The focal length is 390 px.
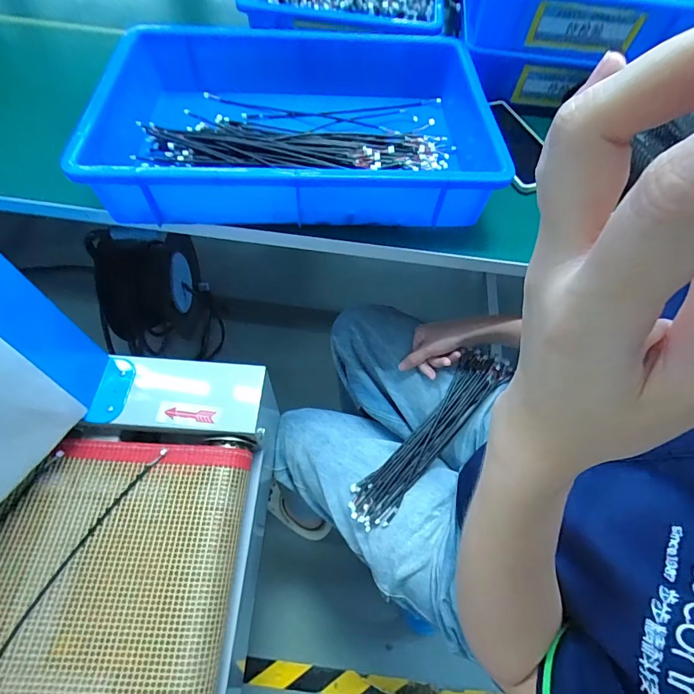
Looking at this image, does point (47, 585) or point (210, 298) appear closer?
point (47, 585)

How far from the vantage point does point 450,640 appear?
0.44 meters

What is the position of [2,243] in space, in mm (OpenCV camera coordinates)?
(-974, -293, 1100)

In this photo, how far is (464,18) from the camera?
0.56m

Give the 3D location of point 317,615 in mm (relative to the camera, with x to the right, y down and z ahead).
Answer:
(-65, 592, 857)

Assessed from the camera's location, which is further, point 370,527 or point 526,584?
point 370,527

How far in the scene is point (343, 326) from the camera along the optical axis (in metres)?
0.60

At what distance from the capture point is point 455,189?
1.250 ft

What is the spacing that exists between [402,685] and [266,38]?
115.9cm

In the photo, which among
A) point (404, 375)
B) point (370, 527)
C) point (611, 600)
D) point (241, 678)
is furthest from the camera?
point (241, 678)

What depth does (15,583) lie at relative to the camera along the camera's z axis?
1.227 feet

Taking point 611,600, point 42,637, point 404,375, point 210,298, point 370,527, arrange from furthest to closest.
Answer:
point 210,298
point 404,375
point 370,527
point 42,637
point 611,600

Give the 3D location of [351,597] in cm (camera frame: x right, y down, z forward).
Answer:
(0.9, 56.6, 88.0)

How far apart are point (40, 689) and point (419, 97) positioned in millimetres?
778

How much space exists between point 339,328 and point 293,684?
735mm

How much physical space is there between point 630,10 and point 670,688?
0.66 meters

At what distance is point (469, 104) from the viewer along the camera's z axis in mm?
544

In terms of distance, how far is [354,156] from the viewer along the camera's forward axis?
434 millimetres

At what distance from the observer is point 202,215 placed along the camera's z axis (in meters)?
0.41

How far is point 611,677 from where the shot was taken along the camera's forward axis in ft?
0.61

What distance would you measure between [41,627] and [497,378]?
563mm

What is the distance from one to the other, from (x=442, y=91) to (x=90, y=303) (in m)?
1.13
